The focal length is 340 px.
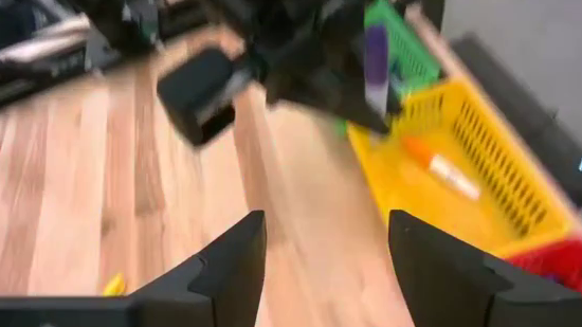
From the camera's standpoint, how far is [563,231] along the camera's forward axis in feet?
0.742

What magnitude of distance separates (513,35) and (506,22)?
82mm

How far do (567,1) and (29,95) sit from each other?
6.194ft

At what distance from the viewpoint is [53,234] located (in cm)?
40.7

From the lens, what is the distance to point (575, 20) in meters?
1.355

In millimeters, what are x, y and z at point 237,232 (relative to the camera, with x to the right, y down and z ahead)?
(-14, 18, 88)

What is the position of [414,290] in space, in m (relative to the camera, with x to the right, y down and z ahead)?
(0.031, 0.032, 0.087)

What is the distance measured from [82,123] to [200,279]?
1.710 ft

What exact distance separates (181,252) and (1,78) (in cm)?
48.6

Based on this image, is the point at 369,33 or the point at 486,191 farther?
the point at 486,191

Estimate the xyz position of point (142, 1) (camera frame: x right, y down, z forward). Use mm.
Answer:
(-231, -251, 531)

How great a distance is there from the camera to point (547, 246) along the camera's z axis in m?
0.226

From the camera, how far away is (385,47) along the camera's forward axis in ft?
0.671

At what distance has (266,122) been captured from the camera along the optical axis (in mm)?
411

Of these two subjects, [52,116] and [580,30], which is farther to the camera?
[580,30]

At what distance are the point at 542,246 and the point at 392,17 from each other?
0.858ft

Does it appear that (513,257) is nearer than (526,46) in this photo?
Yes

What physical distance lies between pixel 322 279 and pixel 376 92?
177 mm

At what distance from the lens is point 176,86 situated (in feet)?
0.551

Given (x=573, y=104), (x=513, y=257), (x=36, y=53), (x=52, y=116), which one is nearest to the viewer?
(x=513, y=257)

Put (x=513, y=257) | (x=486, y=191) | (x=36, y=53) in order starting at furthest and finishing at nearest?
(x=36, y=53)
(x=486, y=191)
(x=513, y=257)

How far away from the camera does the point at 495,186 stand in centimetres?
29.5

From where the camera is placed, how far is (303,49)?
191mm
